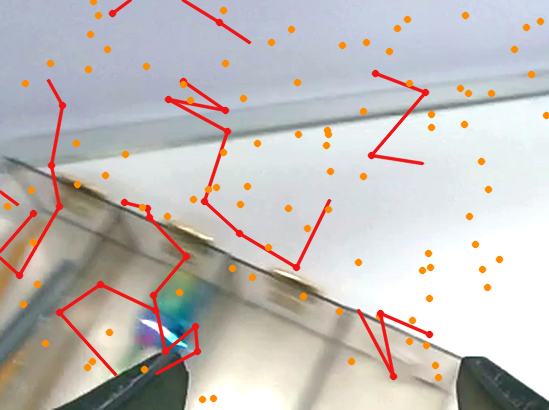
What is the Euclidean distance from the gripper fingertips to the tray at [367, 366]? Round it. 29 cm
